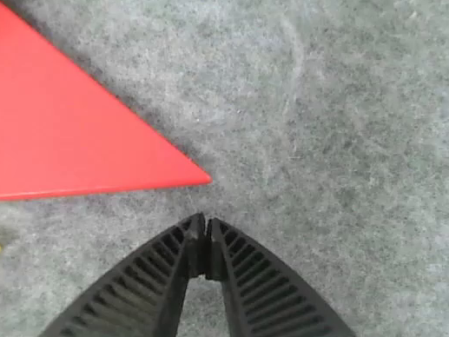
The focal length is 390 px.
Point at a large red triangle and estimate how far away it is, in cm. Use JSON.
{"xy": [62, 129], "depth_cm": 12.4}
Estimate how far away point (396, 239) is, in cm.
14.5
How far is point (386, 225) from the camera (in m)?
0.145
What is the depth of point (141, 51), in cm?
14.1
